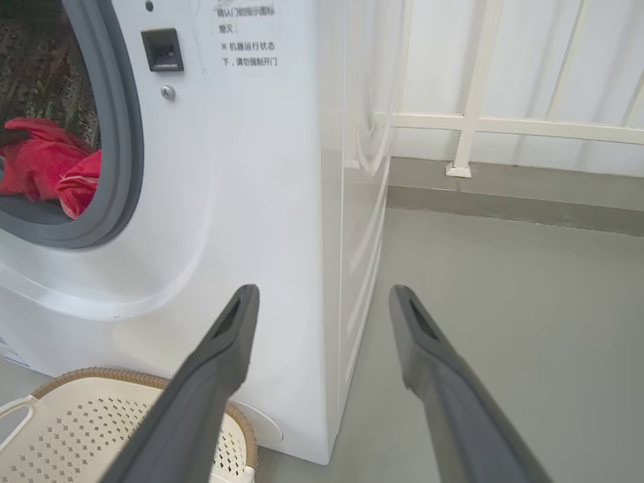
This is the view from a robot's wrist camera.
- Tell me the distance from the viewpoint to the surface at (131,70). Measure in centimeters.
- approximately 20.4 centimeters
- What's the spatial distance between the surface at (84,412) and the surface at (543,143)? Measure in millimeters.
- approximately 1286 millimeters
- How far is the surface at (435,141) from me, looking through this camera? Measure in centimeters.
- approximately 107.7 centimeters
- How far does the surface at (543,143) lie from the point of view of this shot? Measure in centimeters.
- approximately 103.9 centimeters
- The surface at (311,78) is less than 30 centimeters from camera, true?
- yes
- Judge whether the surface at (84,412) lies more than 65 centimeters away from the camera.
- no
